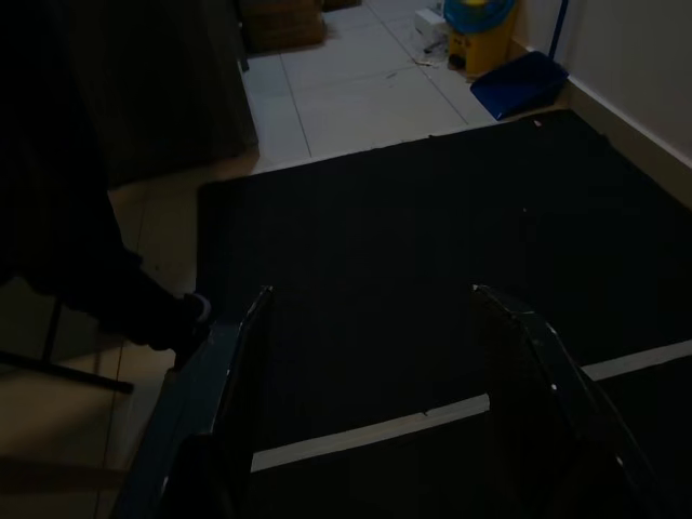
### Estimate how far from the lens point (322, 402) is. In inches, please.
34.9in

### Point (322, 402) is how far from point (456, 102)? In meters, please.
1.220m

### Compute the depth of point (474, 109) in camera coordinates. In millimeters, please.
1570mm

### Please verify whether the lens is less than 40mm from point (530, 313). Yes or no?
no

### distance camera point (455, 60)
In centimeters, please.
179.8cm

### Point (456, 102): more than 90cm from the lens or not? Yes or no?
yes

